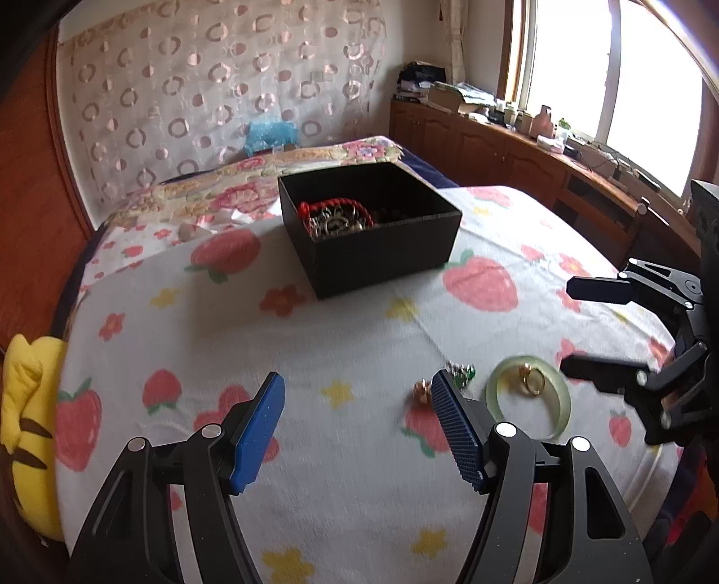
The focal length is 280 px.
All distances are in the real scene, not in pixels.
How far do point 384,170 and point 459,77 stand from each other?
2044 millimetres

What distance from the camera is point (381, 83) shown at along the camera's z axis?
1.625 meters

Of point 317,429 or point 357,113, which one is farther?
point 357,113

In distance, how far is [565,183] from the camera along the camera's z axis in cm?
91.9

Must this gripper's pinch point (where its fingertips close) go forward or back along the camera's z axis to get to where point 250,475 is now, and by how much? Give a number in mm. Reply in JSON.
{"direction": "back", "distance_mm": 63}

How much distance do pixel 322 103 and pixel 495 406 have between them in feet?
6.993

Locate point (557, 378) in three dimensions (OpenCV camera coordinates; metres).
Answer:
(0.153, 0.057, 0.168)

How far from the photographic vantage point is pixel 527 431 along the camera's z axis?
0.143 m

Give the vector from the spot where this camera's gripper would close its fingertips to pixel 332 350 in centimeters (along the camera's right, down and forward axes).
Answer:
(-1.8, -0.5, 5.3)

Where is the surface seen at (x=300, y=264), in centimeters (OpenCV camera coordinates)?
(-5.2, -3.7, 24.1)

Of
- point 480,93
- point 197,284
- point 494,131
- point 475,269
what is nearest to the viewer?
point 197,284

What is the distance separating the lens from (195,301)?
207mm

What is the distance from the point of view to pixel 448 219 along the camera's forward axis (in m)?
0.205

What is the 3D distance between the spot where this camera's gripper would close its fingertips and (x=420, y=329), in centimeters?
8.3

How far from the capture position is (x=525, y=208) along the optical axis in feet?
1.176

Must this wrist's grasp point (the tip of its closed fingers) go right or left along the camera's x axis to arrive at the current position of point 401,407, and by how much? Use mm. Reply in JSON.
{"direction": "right", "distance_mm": 26}

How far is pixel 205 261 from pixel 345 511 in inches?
9.64

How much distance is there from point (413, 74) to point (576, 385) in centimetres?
224.1

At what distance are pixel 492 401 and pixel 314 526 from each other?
0.132 m

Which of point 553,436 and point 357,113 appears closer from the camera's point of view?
point 553,436

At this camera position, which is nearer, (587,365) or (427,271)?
(587,365)

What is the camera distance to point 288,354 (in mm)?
179

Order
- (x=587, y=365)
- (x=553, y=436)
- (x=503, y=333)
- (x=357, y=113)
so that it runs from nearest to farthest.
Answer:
(x=587, y=365)
(x=553, y=436)
(x=503, y=333)
(x=357, y=113)

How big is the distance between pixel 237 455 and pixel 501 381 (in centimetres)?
16.9

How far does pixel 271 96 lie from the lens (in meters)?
1.445

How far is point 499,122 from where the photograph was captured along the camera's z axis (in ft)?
4.333

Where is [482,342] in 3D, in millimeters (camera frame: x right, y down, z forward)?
(92, 28, 191)
